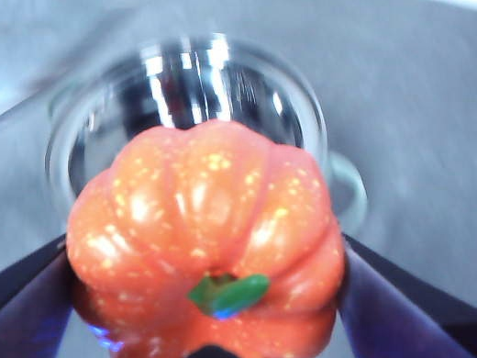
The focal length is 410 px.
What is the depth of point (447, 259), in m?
0.397
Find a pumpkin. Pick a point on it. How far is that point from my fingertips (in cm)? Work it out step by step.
Where the fingertips would meet: pixel (205, 239), depth ≈ 13.4 cm
Pumpkin: pixel (205, 240), depth ≈ 8.8 cm
Forward = object depth - fingertip depth = 8.8 - 13.4 = -4.6 cm
Right of the fingertips ≈ 0.0 cm
Down from the fingertips ≈ -0.8 cm
Straight-line distance = √(forward² + right² + down²) = √((-4.6)² + 0.0² + (-0.8)²) = 4.7 cm
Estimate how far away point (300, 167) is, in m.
0.104
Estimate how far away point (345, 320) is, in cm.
10.4
